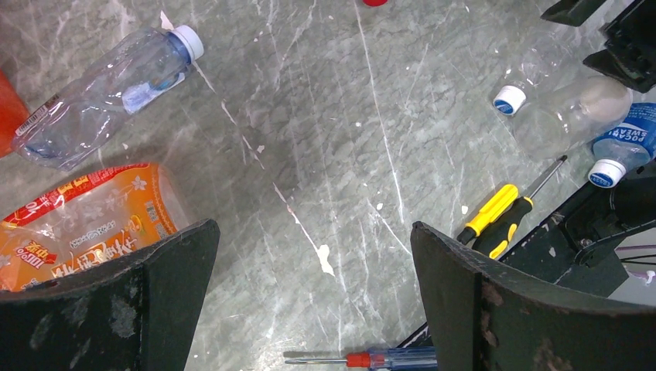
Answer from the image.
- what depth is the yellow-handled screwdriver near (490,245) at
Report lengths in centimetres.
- ~36.3 cm
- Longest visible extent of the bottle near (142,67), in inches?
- ~6.9 in
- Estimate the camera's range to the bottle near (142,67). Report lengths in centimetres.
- ~29.1 cm
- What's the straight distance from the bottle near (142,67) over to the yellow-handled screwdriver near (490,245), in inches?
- ~15.2 in
